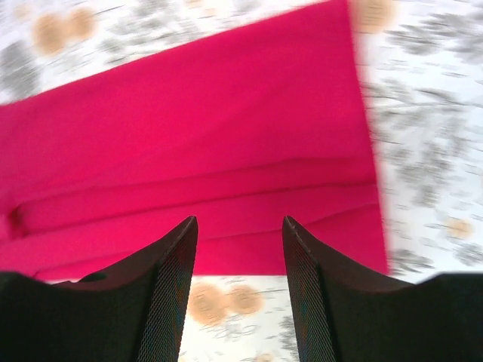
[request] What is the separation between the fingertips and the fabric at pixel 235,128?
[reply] Approximately 4.7in
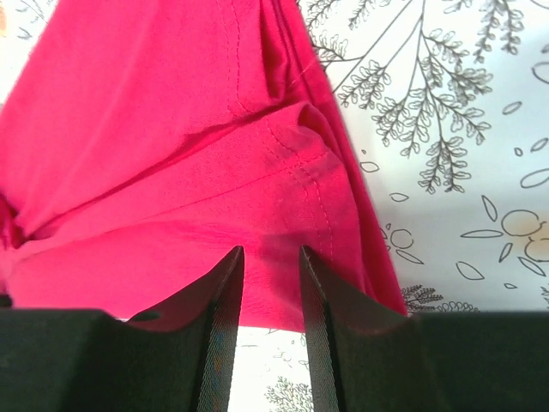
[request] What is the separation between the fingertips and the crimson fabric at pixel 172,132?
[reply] Approximately 3.2in
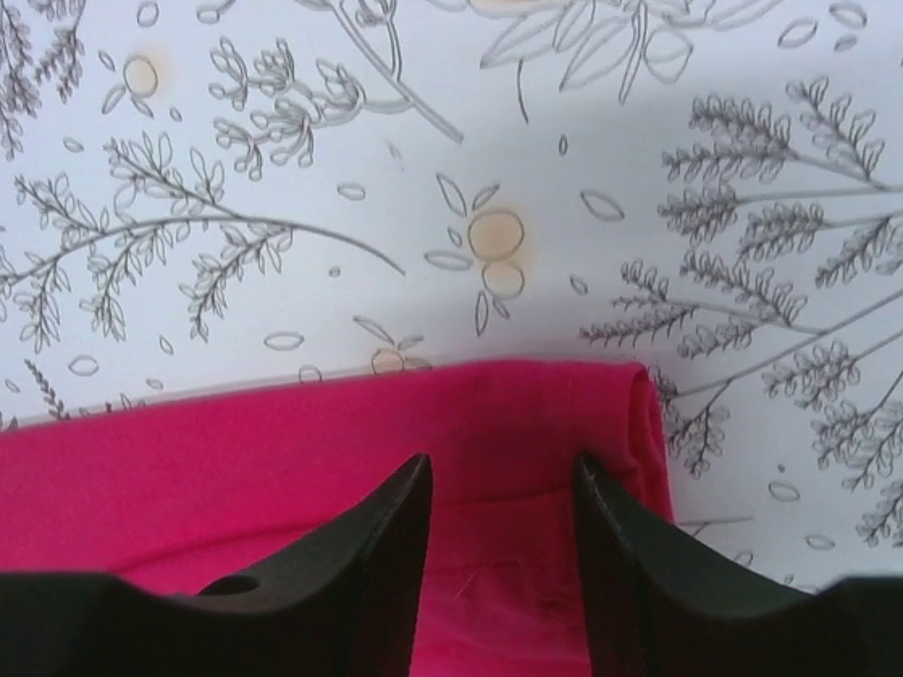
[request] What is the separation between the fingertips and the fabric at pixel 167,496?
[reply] Approximately 4.0in
